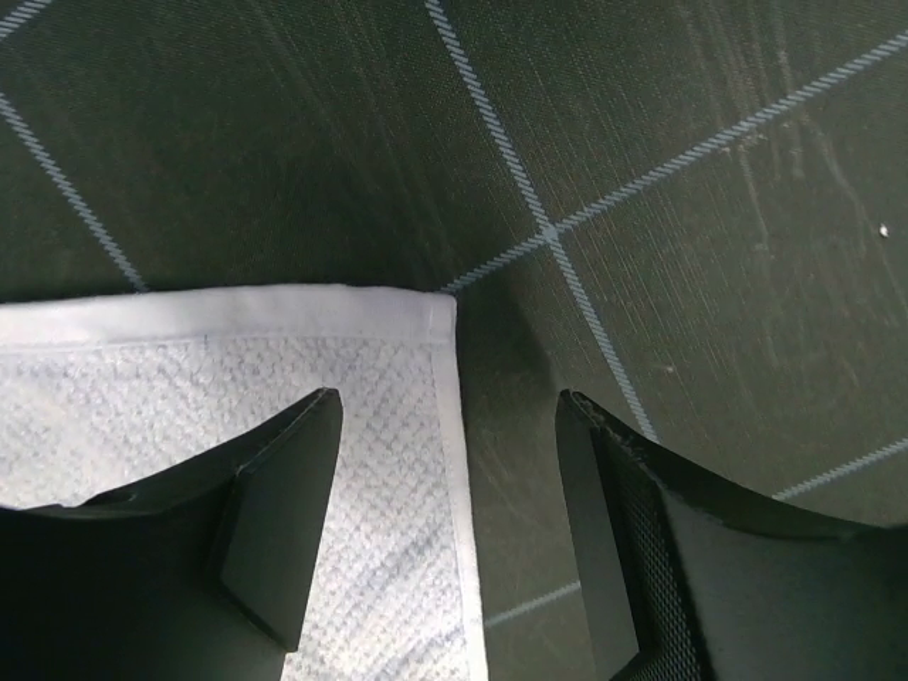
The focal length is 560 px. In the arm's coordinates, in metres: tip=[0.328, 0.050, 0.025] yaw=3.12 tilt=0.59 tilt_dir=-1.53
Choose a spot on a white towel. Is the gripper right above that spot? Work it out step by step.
White towel: at (121, 386)
Going straight down, the gripper lands at: (447, 393)
Offset right in the image ≈ -0.096 m
Offset up in the image ≈ 0.000 m
Image right, in the arm's axes = (cos(yaw), sin(yaw)) = (cos(3.12), sin(3.12)) = (-1.000, 0.022)
Image up, in the arm's axes = (-sin(yaw), cos(yaw)) = (-0.022, -1.000)
Move = offset right * image right + offset up * image up = -0.096 * (-1.000, 0.022) + 0.000 * (-0.022, -1.000) = (0.096, -0.002) m
Goal = tip + move = (0.328, 0.050) + (0.096, -0.002) = (0.424, 0.048) m
Length of the move = sqrt(0.096^2 + (-0.002)^2) = 0.096 m
Lined up (within 0.02 m)? 0.096 >= 0.02, so no
